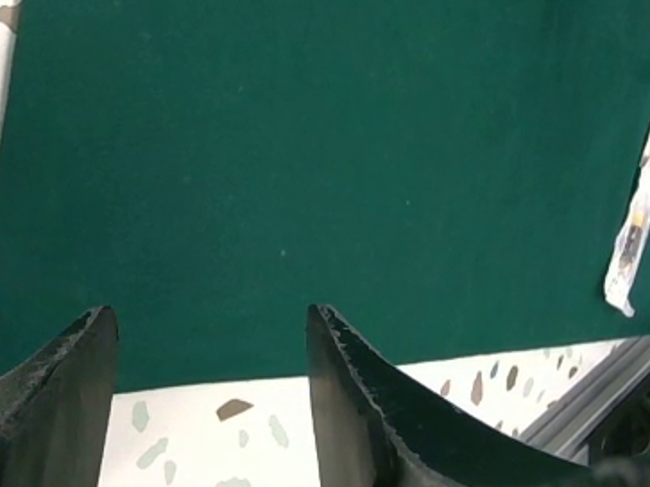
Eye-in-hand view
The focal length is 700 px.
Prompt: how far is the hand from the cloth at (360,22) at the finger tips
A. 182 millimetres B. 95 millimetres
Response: A

